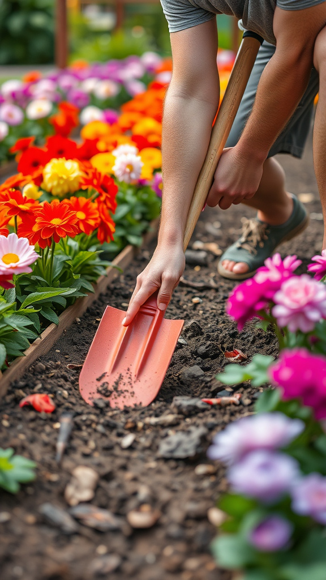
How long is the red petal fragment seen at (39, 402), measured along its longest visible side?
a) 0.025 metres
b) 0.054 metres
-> b
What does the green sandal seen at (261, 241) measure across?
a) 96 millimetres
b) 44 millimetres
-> a
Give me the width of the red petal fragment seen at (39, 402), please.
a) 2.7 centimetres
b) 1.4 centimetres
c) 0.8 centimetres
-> a
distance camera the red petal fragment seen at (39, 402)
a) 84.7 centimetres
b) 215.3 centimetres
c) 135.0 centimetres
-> c
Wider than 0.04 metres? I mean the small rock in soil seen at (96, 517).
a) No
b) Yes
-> a
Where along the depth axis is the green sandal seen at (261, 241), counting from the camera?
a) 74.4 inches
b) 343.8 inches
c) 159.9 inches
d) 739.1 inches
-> a
